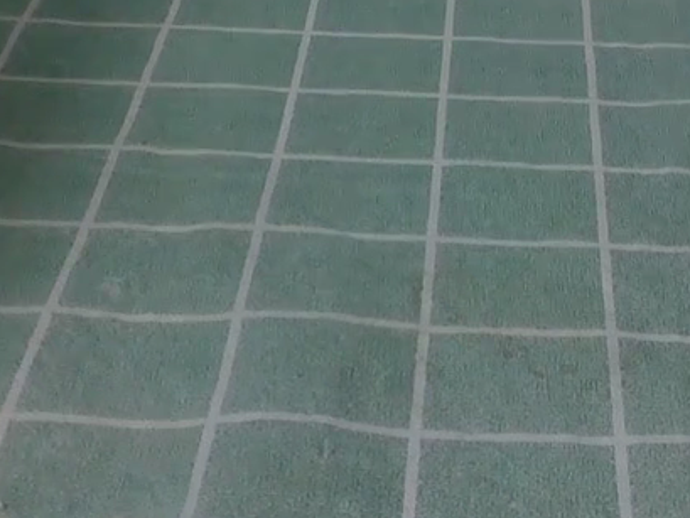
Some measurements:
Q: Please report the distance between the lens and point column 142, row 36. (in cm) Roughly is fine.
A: 52 cm.
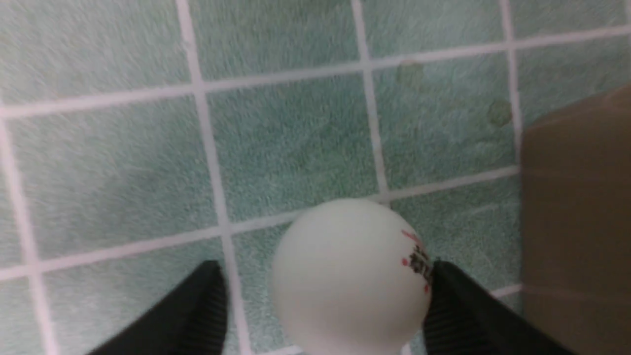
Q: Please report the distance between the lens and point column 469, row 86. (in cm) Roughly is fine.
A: 14 cm.
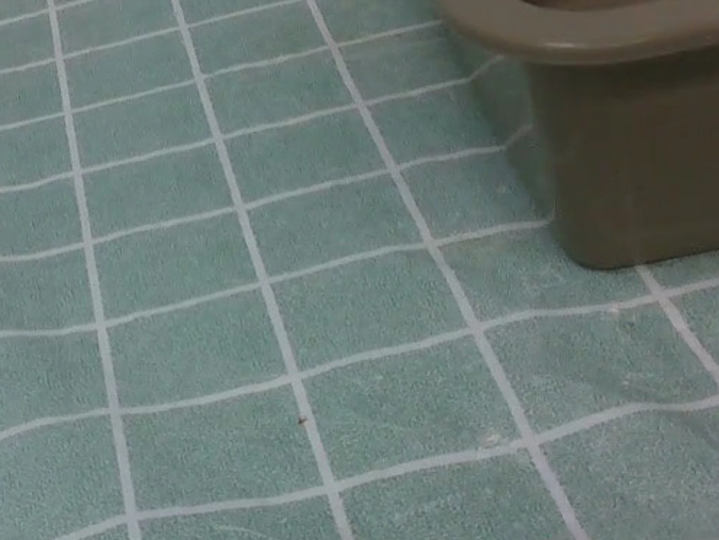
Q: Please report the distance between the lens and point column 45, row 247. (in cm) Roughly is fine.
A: 39 cm.
